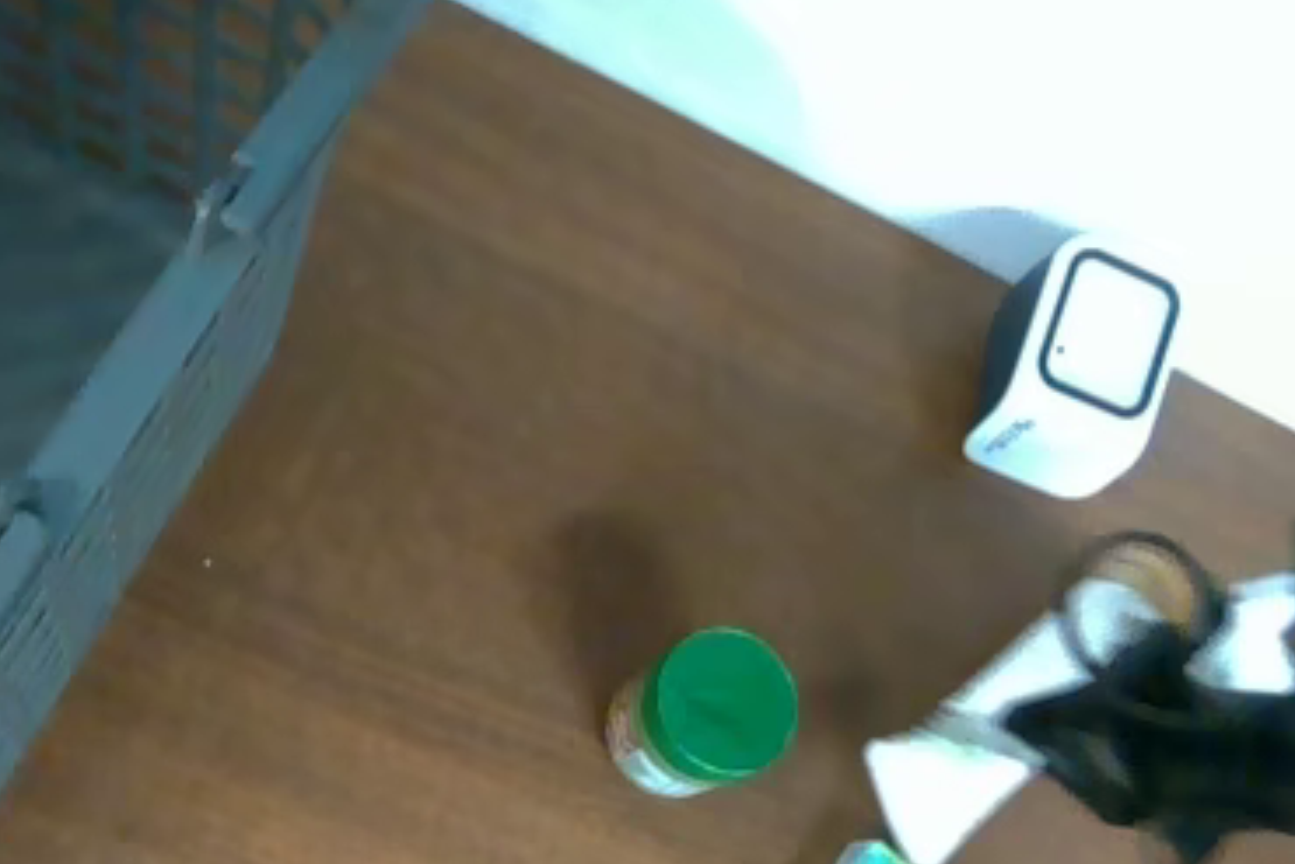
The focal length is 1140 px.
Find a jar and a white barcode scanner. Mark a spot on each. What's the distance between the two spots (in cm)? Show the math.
Jar: pixel (701, 718), depth ≈ 49.9 cm
White barcode scanner: pixel (1090, 309), depth ≈ 64.1 cm
Difference across the image ≈ 31.8 cm
Depth difference = 64.1 - 49.9 = 14.2 cm
Straight-line distance = √(difference across the image² + depth difference²) = √(31.8² + 14.2²) = 34.8 cm
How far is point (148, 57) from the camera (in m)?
0.489
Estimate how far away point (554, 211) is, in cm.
66.0
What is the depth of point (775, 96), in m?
0.678
